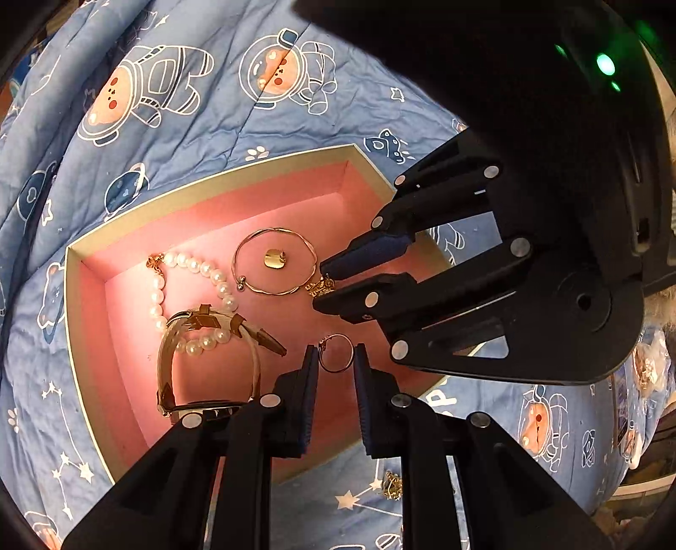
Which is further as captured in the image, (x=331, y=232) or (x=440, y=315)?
(x=331, y=232)

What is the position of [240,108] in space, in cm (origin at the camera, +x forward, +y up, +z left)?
(17.4, 15.1, 8.3)

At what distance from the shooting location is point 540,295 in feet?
0.181

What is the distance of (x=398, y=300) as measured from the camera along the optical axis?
0.319 feet

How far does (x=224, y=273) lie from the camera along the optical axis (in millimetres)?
148

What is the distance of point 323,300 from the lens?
137 millimetres

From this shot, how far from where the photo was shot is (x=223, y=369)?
12.8 cm

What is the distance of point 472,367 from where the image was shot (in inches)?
2.59

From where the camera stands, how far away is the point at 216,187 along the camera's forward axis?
0.131 metres

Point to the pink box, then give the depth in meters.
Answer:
[211,191], 0.131 meters

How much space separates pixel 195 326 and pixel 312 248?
9.0 centimetres

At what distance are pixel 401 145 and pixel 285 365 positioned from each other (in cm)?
25.2

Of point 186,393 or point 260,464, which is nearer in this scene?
point 260,464

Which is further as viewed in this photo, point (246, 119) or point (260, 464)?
point (246, 119)

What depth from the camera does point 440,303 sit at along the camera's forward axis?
0.271 ft

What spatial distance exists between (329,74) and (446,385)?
0.293 metres

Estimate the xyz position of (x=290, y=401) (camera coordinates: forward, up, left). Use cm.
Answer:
(8.0, -3.9, 1.6)

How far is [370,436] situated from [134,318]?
0.150 metres
